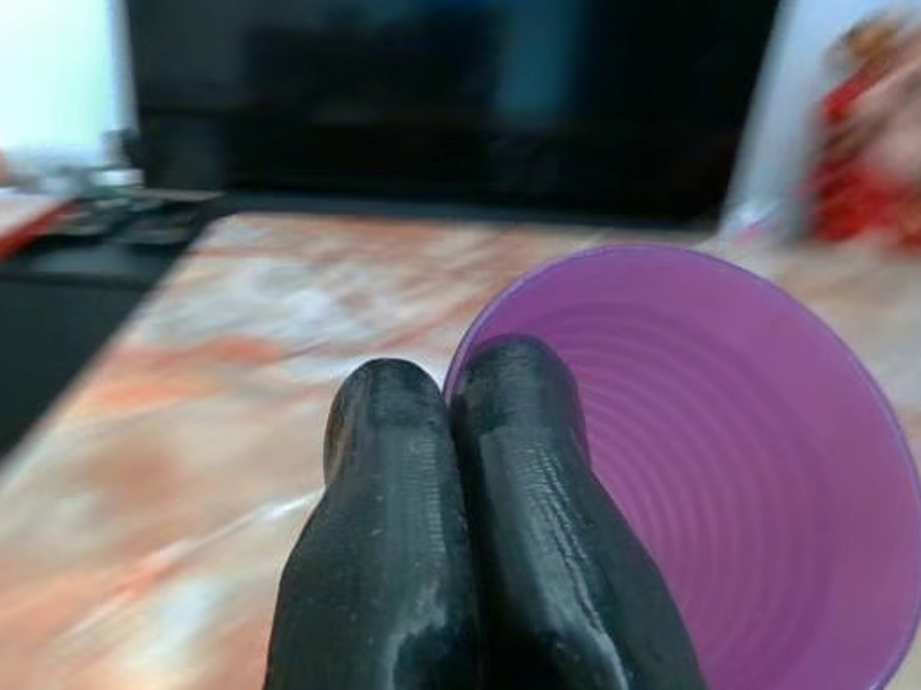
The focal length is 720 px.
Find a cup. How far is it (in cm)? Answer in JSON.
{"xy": [742, 497], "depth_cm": 13.2}
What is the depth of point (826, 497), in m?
0.12
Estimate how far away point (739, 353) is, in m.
0.13
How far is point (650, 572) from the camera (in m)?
0.06
